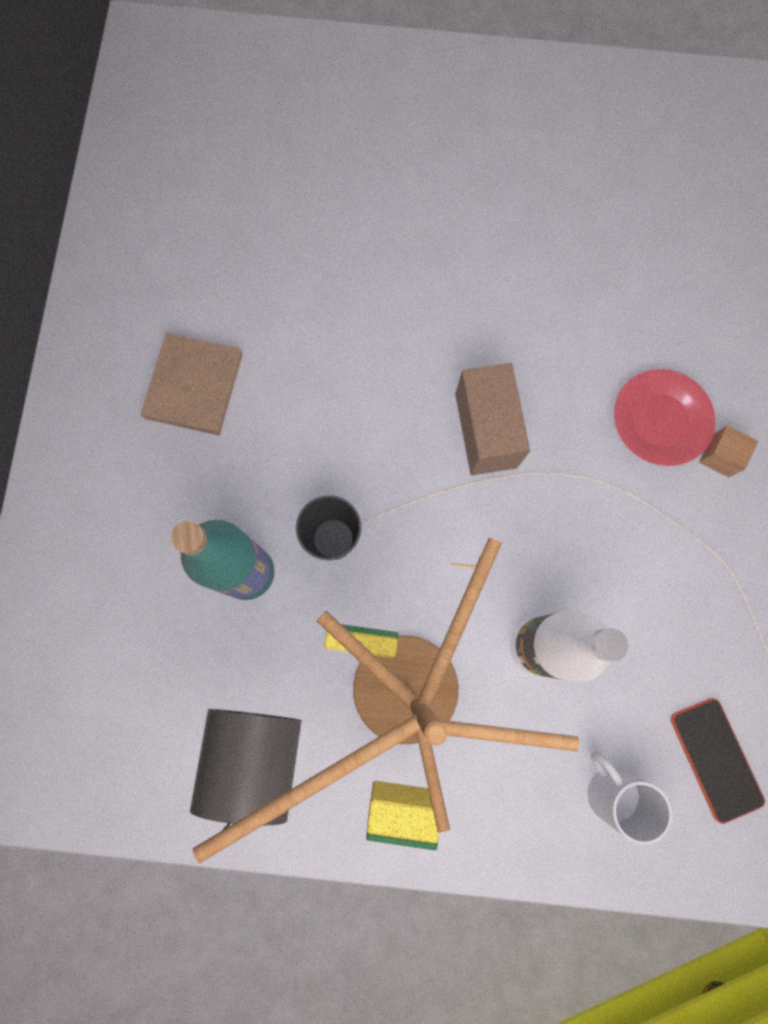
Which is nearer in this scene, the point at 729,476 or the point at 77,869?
the point at 729,476

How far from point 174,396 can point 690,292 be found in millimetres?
767

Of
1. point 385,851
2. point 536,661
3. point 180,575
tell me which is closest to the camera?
point 536,661

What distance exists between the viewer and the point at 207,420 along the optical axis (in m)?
0.965

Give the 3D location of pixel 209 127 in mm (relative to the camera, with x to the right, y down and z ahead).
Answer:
(-271, -597, 1081)

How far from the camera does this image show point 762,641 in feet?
3.051

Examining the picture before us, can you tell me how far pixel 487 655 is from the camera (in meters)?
0.927

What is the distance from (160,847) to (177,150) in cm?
100.0

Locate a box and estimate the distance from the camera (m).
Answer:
(491,419), 0.898 m

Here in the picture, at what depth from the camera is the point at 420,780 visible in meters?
0.896

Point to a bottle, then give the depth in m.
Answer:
(566, 646), 0.709 m

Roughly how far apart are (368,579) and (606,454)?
1.242 ft

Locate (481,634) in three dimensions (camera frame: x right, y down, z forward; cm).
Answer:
(13.1, 16.4, 93.2)

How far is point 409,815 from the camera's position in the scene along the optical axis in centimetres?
62.4

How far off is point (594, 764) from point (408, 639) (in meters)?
0.279

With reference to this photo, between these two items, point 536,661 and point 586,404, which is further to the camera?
point 586,404

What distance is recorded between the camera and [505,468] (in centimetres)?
96.5

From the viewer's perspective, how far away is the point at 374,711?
35.38 inches

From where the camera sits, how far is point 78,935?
1698 millimetres
